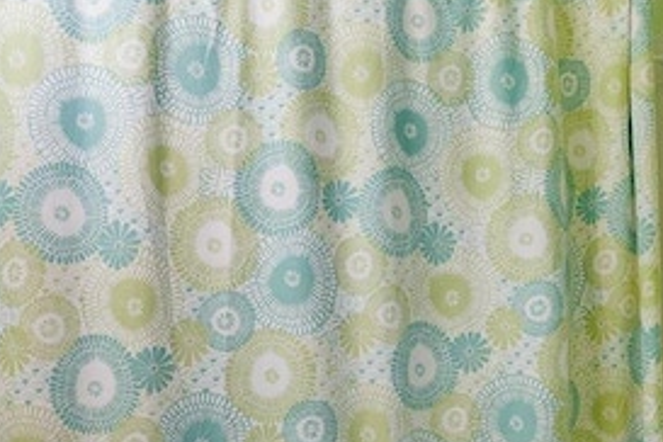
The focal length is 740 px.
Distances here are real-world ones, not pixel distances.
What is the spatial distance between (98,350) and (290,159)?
0.50m

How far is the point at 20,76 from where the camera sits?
138 centimetres

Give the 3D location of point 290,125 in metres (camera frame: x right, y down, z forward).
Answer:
(-0.07, -0.18, 1.45)

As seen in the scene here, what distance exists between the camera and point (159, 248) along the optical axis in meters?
1.40

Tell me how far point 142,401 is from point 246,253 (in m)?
0.33

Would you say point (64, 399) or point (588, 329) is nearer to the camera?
point (64, 399)

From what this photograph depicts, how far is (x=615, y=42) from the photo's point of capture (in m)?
1.60

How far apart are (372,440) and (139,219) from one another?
605 mm

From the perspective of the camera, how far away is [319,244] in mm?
1437

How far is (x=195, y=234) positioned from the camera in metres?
1.42

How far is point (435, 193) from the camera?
1.52 m

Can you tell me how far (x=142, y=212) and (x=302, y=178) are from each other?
0.99 ft

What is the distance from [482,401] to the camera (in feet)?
4.76

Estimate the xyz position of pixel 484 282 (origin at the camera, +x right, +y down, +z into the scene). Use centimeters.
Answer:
(31, 13, 149)

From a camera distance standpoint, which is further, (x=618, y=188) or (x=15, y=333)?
(x=618, y=188)

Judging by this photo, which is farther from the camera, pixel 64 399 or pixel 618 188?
pixel 618 188

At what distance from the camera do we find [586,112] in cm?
161

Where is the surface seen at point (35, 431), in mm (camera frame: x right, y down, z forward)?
(-521, 375, 1308)

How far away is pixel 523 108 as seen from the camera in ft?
5.03

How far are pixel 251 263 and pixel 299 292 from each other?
11cm

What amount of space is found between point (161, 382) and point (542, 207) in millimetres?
821
